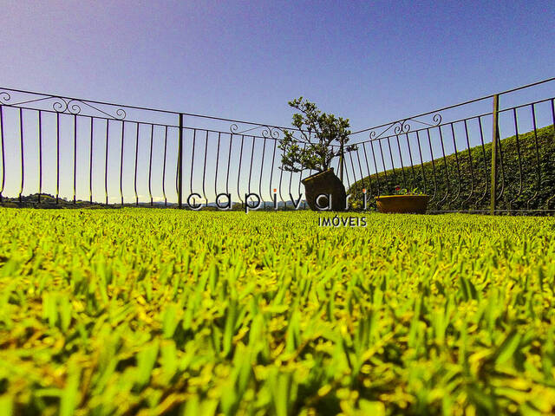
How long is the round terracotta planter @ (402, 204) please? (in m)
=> Somewhere around 0.44 m.
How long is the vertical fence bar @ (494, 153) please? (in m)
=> Somewhere around 0.98 m.
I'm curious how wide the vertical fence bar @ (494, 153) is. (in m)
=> It measures about 0.04 m.
